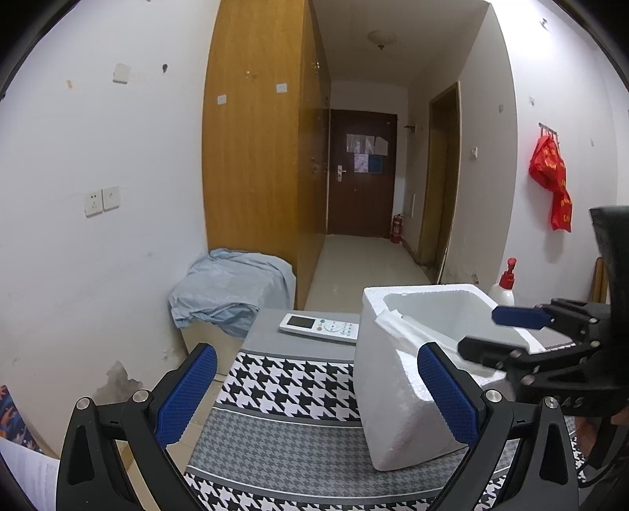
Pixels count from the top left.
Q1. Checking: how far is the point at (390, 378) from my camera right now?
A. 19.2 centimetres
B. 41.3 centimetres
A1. A.

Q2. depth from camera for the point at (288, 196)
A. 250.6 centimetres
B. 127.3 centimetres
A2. B.

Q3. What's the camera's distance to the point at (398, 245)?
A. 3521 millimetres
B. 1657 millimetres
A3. A.

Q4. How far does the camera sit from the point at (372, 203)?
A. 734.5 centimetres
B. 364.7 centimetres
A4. B.

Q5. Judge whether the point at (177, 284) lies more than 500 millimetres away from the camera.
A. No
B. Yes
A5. B.

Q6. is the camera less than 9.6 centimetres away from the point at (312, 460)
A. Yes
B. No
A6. B.

